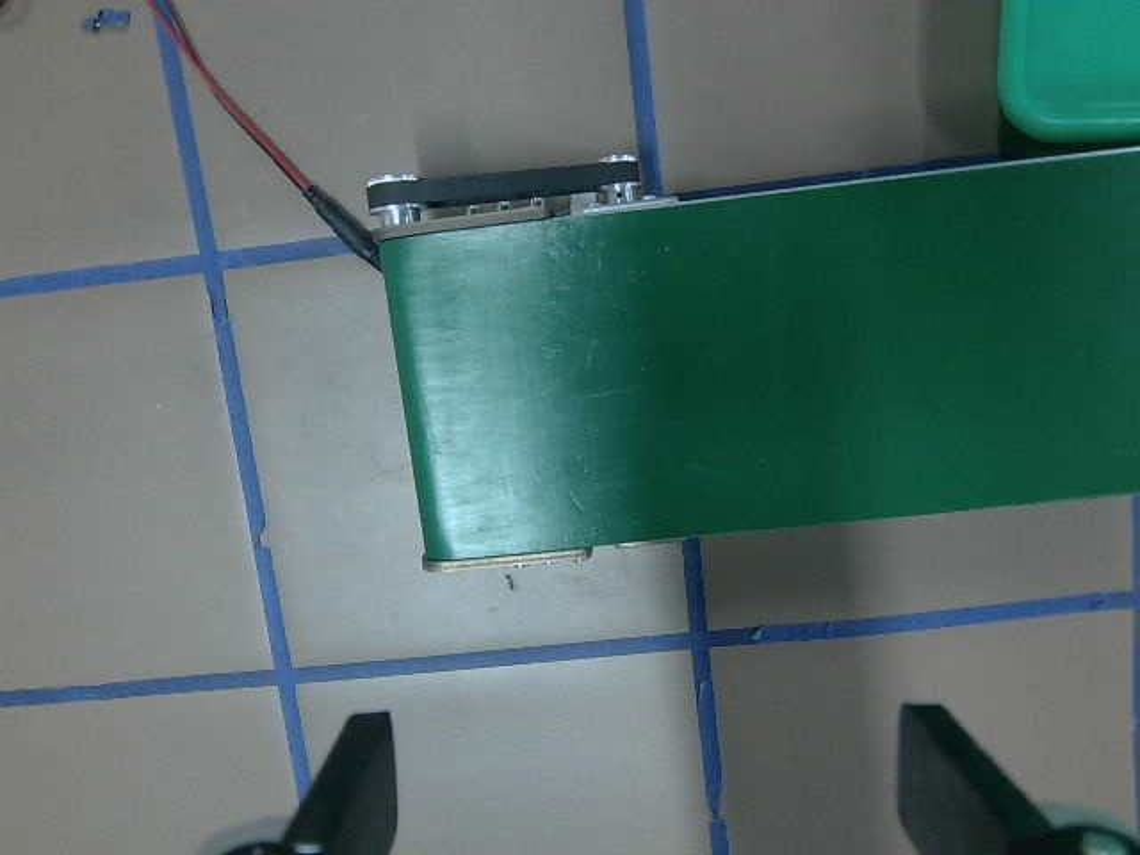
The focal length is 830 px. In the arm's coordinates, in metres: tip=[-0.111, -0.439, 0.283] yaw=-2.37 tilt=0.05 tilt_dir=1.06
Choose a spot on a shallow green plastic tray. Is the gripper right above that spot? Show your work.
Shallow green plastic tray: pixel (1071, 52)
Spot straight below the gripper: (627, 496)
Offset right in the image: about 0.220 m
Offset up in the image: about 0.206 m
Image right, in the arm's axes = (cos(yaw), sin(yaw)) = (cos(-2.37), sin(-2.37)) = (-0.717, -0.697)
Image up, in the arm's axes = (-sin(yaw), cos(yaw)) = (0.697, -0.717)
Move = offset right * image right + offset up * image up = 0.220 * (-0.717, -0.697) + 0.206 * (0.697, -0.717) = (-0.014, -0.301) m
Target = tip + move = (-0.111, -0.439) + (-0.014, -0.301) = (-0.125, -0.740) m
Length of the move = sqrt((-0.014)^2 + (-0.301)^2) = 0.301 m
Lined up (within 0.02 m)? 0.301 >= 0.02, so no
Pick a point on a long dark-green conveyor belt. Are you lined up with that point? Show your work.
Long dark-green conveyor belt: pixel (877, 348)
Spot straight below the gripper: (627, 496)
Offset right in the image: about 0.110 m
Offset up in the image: about 0.066 m
Image right, in the arm's axes = (cos(yaw), sin(yaw)) = (cos(-2.37), sin(-2.37)) = (-0.717, -0.697)
Image up, in the arm's axes = (-sin(yaw), cos(yaw)) = (0.697, -0.717)
Move = offset right * image right + offset up * image up = 0.110 * (-0.717, -0.697) + 0.066 * (0.697, -0.717) = (-0.033, -0.124) m
Target = tip + move = (-0.111, -0.439) + (-0.033, -0.124) = (-0.144, -0.563) m
Length of the move = sqrt((-0.033)^2 + (-0.124)^2) = 0.128 m
Lined up (within 0.02 m)? 0.128 >= 0.02, so no
